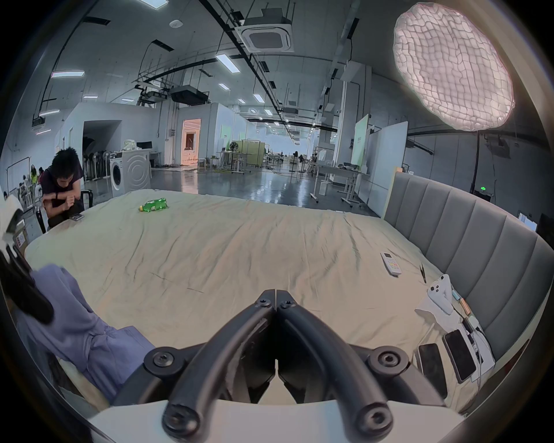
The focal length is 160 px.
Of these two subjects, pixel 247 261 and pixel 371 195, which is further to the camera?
pixel 371 195

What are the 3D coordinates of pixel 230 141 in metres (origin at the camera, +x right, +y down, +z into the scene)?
(-2.132, -3.623, 6.648)

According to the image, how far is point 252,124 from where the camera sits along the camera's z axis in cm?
649.6

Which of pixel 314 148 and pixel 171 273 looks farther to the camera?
pixel 314 148

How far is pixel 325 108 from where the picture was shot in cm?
588.3

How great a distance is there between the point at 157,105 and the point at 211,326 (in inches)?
348.18

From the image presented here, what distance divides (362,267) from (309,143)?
7087mm

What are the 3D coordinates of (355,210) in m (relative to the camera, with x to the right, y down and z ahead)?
(1.538, -0.221, 2.984)

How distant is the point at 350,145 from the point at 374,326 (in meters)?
6.034

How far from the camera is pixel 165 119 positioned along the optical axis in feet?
16.898

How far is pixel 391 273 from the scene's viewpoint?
453 mm

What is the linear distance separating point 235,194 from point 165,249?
278.3 centimetres

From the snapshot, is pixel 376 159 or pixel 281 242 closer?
pixel 281 242

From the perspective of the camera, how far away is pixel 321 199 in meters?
3.389

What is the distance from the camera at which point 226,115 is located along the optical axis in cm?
617.8

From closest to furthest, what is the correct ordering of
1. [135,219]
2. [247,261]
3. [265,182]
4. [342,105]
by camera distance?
[247,261] → [135,219] → [265,182] → [342,105]

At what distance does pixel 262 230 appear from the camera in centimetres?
66.4

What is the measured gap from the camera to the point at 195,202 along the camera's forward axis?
2.957ft

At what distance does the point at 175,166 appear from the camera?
19.635 feet

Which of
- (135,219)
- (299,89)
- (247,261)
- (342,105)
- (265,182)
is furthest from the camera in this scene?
(299,89)

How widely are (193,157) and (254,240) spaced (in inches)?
296.98

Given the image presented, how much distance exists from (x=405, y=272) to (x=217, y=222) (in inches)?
30.97

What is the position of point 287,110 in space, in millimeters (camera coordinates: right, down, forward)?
(489, -5187, 6498)
